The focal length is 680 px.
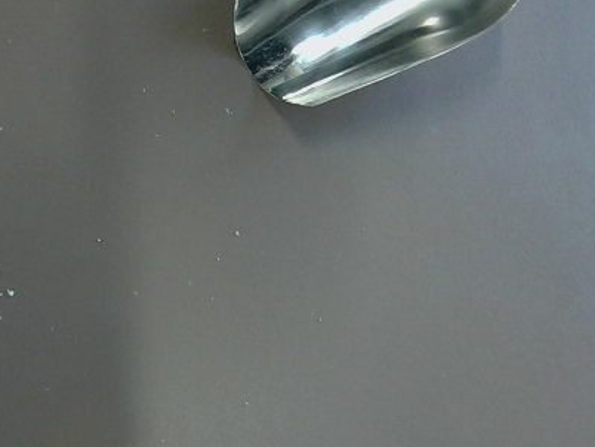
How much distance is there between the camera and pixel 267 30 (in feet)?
1.099

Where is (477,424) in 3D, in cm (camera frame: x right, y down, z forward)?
(9.3, 10.4, 37.0)

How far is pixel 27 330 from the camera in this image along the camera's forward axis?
34.0 cm

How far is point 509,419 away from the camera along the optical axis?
372 millimetres

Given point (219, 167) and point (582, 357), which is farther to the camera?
point (582, 357)

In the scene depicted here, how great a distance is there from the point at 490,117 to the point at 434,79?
0.036 m

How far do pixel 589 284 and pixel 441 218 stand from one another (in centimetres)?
8.6

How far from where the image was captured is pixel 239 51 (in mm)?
346

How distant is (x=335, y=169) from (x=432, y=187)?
0.170 feet

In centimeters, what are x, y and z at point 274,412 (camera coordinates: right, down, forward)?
(-1.2, 9.7, 35.7)

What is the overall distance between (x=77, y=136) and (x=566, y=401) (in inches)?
11.35

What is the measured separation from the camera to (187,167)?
34.7 centimetres

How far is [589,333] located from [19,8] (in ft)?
1.116

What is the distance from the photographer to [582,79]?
14.60 inches

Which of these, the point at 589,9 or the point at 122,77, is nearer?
the point at 122,77

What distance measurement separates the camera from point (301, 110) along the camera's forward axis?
1.159 feet

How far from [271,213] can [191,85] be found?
0.256ft

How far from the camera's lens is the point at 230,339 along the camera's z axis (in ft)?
1.157

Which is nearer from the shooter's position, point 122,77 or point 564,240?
point 122,77

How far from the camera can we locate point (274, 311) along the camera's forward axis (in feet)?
1.164

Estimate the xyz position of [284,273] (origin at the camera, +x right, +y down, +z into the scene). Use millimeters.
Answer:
(-7, 25, 355)
